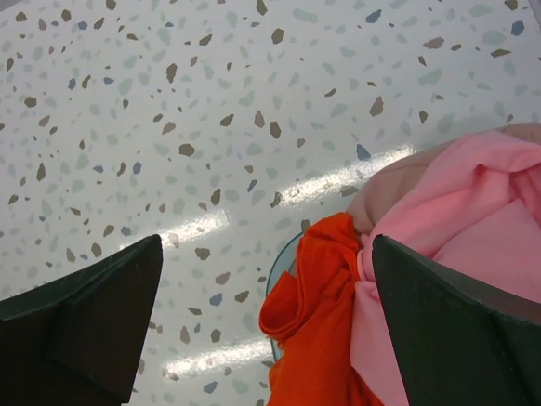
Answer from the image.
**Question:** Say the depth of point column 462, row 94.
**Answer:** 38.0 cm

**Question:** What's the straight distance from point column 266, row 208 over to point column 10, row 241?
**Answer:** 36.8 cm

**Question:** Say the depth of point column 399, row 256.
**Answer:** 12.0 cm

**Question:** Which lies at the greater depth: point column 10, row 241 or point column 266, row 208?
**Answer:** point column 10, row 241

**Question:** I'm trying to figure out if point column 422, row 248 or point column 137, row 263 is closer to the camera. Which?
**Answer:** point column 137, row 263

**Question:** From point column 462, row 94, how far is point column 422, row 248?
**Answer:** 21.4 cm

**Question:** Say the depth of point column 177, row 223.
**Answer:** 44.6 cm

